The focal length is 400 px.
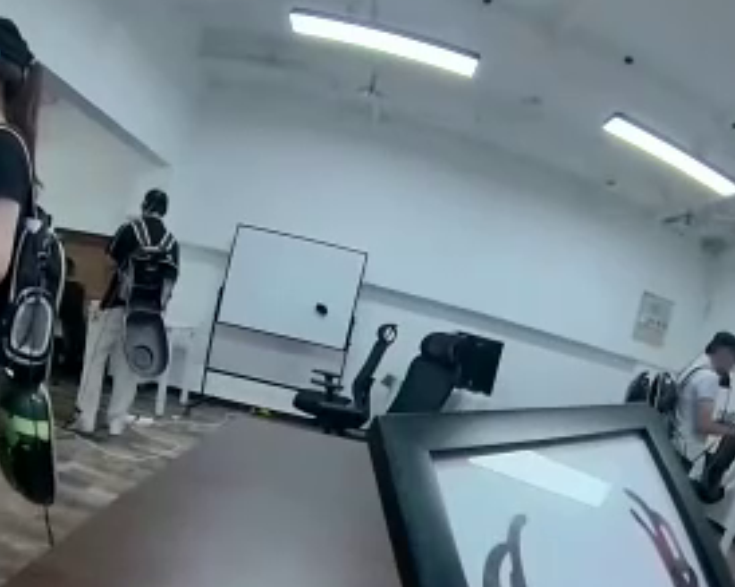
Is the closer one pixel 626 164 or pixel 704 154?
pixel 704 154

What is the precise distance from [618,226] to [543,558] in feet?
14.978

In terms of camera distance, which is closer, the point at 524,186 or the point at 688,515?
the point at 688,515

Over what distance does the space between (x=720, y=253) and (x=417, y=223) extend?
3.528m

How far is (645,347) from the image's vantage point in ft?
11.957

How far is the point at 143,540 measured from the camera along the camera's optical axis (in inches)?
16.96

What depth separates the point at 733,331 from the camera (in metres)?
3.137

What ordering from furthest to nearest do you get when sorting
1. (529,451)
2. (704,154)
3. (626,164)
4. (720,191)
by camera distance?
(626,164) > (704,154) > (720,191) > (529,451)

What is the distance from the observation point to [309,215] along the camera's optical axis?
3.828 meters

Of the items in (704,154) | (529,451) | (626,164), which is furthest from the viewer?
(626,164)

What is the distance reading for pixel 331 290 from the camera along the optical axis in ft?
12.096

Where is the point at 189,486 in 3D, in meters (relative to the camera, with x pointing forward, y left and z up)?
(0.607, 0.304, -0.296)

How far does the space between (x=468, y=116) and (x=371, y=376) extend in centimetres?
255.4

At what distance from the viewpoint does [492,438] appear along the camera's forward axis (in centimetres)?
12.4

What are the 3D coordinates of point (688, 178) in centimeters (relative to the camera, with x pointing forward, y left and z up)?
(324.6, -299.8, 132.0)

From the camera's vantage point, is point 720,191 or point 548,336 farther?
point 548,336

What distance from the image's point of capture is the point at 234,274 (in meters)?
3.714

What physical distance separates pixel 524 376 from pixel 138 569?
3794 mm

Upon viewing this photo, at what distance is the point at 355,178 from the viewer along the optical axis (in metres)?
3.866

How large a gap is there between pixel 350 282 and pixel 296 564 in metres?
3.280

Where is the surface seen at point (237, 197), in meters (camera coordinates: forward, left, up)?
(3.850, 1.188, 0.896)

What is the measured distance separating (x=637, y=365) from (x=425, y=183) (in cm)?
290.3

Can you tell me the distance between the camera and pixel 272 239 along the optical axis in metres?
3.755
